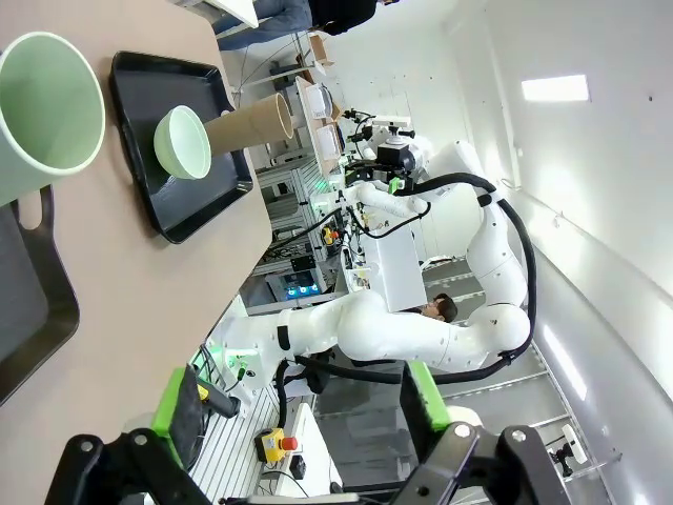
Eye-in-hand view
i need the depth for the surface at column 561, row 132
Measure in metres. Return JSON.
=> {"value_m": 2.87}
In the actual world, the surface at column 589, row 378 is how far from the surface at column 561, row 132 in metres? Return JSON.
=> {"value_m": 2.30}
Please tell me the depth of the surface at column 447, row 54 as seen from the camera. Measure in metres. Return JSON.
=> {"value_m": 4.24}
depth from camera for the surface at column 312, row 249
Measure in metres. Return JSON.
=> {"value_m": 2.43}
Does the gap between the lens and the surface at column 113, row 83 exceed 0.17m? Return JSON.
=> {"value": true}
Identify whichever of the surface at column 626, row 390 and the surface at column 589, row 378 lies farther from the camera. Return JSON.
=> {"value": "surface at column 589, row 378"}
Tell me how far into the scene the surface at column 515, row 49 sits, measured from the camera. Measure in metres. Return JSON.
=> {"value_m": 3.17}
